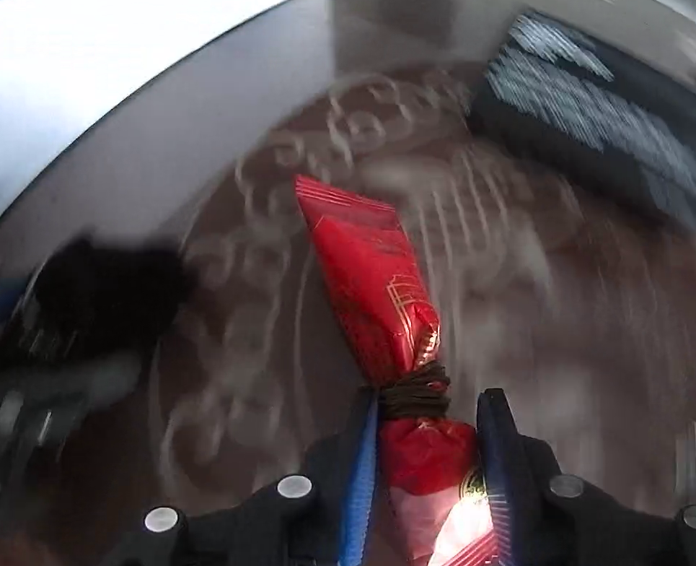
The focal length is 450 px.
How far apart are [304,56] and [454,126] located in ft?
0.349

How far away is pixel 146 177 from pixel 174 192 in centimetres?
2.3

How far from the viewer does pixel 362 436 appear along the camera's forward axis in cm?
9.9

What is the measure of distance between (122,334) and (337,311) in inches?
2.83

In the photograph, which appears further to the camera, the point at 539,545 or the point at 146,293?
the point at 146,293

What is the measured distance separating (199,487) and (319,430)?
0.046 m

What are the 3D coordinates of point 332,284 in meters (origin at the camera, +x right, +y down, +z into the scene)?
(-0.005, 0.000, 0.137)

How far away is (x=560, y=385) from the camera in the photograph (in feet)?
0.436

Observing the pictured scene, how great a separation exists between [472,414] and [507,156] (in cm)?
11.6

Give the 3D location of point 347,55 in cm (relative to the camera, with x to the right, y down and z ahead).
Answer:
(-0.5, -13.0, 23.4)

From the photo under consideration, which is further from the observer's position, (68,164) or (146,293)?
(68,164)

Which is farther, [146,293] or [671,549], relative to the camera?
[146,293]

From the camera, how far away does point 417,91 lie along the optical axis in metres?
0.211

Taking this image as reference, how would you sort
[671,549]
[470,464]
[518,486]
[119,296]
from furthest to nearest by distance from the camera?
[119,296], [470,464], [518,486], [671,549]

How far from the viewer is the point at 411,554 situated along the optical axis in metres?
0.095

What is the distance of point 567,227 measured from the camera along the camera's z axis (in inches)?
6.41

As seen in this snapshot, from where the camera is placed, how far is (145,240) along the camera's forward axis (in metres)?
0.180

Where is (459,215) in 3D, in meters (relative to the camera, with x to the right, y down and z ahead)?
(0.044, -0.027, 0.170)

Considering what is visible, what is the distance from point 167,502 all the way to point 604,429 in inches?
5.80

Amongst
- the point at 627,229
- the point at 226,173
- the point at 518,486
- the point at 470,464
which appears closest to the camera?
the point at 518,486

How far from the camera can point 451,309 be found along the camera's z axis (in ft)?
0.493

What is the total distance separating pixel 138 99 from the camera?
0.773 feet

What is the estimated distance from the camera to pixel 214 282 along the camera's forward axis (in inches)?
6.51
